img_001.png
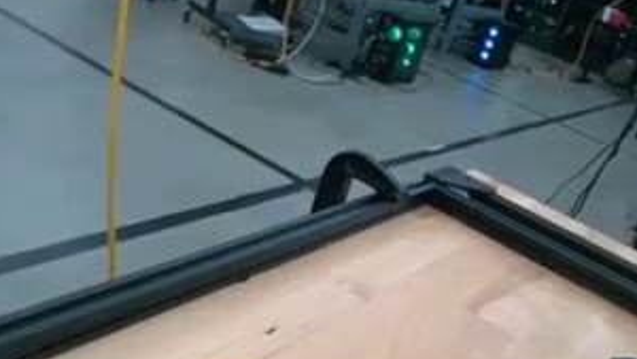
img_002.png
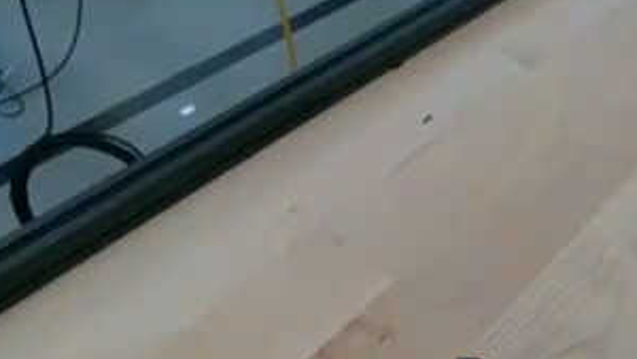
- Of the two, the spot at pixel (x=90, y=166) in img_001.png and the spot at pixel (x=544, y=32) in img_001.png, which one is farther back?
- the spot at pixel (x=544, y=32) in img_001.png
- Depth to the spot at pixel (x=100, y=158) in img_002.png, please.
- 162 centimeters
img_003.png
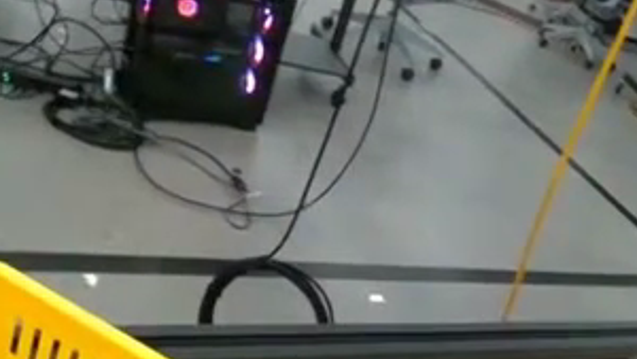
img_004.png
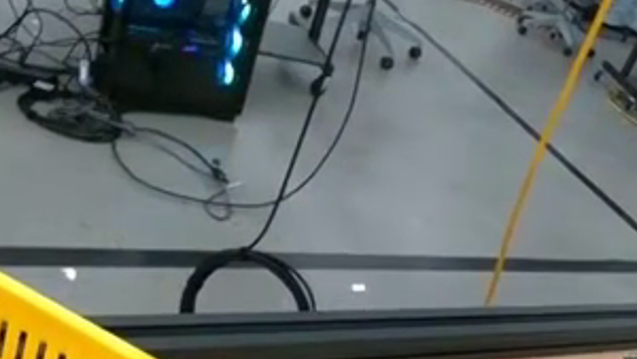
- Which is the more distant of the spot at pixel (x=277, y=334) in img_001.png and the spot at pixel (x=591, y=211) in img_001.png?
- the spot at pixel (x=591, y=211) in img_001.png
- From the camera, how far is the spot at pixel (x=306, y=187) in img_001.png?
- 286 centimeters
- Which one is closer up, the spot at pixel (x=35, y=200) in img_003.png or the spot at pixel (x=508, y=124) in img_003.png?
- the spot at pixel (x=35, y=200) in img_003.png
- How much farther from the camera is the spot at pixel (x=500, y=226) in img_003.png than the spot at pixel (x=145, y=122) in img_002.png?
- 60 centimeters
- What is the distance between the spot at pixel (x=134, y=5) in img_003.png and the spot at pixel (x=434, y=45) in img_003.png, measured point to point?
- 218 centimeters
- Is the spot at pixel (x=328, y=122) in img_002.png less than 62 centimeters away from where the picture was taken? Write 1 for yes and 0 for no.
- 1
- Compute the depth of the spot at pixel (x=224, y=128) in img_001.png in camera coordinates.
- 321 centimeters
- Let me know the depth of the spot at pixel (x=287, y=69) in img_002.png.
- 198 centimeters
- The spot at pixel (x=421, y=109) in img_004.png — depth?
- 314 centimeters
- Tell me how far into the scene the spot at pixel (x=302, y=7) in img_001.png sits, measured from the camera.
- 476 centimeters
